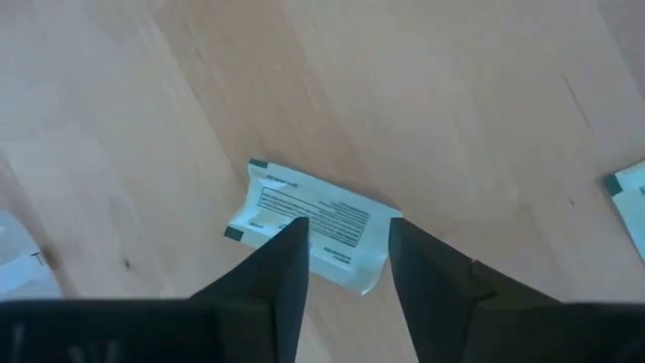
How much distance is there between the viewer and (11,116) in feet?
0.47

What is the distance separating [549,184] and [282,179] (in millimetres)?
93

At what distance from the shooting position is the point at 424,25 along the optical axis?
0.368 feet

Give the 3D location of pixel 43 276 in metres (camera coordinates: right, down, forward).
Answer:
(-0.118, 0.040, 0.136)

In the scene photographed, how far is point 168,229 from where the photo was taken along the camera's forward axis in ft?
0.44

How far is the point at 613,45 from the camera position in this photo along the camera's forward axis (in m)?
0.10

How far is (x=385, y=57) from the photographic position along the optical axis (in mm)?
115

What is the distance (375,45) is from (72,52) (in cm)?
12.6

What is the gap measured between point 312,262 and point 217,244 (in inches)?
1.56

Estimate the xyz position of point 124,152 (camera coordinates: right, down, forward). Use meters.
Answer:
(-0.083, -0.012, 0.135)

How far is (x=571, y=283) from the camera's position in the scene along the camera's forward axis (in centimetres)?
11.1

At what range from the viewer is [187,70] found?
0.13 m

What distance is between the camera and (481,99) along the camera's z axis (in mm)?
111

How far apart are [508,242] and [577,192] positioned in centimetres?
2.8

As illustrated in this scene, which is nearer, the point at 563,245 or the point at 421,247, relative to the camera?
the point at 421,247

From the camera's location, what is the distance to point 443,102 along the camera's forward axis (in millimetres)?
113

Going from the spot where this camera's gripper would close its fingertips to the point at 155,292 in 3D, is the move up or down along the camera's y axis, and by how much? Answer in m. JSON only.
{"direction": "down", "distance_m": 0.029}

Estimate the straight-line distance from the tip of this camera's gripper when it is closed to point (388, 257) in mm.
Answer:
20

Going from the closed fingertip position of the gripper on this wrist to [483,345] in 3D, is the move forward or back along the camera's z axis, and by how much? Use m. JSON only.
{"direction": "back", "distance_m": 0.054}

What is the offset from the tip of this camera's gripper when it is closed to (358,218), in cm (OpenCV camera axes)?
(0.2, -0.5, 1.2)

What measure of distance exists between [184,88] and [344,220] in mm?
81

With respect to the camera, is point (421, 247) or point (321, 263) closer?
point (421, 247)

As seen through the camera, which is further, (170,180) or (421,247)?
(170,180)

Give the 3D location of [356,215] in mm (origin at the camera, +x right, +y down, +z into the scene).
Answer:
(12, 12, 121)
